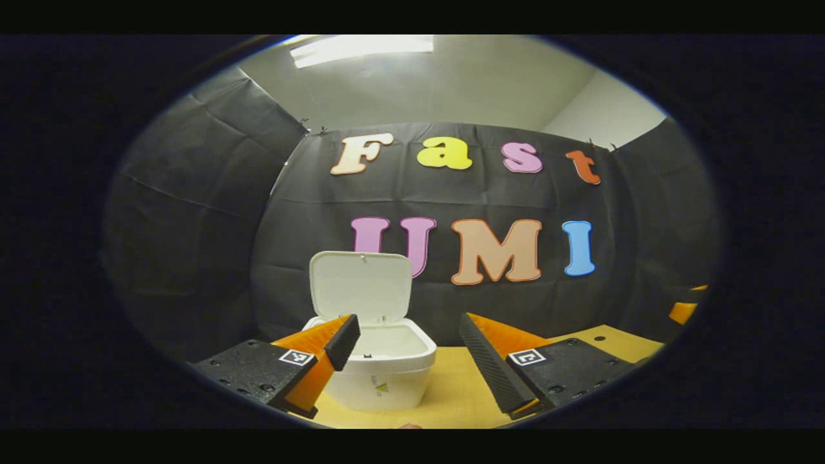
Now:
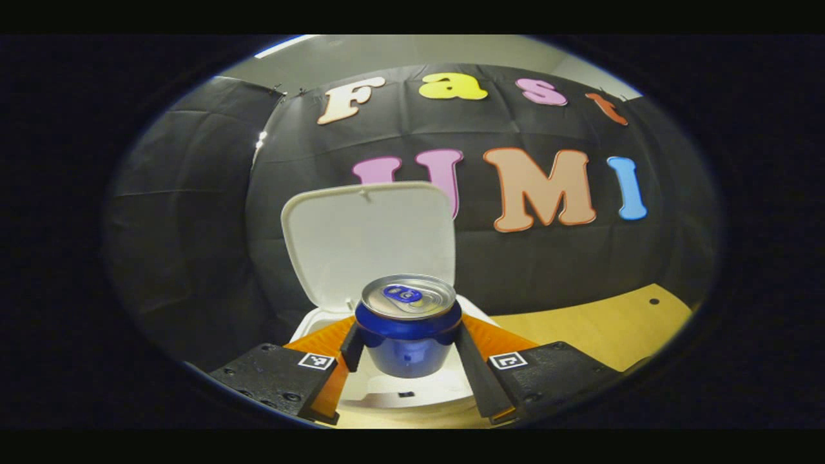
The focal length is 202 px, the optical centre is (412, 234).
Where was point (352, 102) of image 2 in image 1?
[362, 157]
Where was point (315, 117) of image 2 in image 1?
[329, 165]
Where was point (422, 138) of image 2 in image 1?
[409, 205]
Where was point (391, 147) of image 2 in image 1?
[384, 209]
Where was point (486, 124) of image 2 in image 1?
[462, 195]
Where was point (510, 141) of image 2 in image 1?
[477, 212]
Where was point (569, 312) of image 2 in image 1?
hidden
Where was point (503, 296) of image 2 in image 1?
[454, 332]
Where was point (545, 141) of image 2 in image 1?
[506, 211]
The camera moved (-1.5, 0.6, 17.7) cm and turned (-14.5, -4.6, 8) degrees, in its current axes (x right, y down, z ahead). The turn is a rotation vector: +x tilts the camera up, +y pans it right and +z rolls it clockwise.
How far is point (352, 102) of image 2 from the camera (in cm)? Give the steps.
In image 1: (362, 157)
Lens distortion: too large to triangulate
Depth by eye ≈ 57.0 cm
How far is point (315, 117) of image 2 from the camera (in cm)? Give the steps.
In image 1: (329, 165)
Lens distortion: too large to triangulate
Depth by eye ≈ 58.8 cm
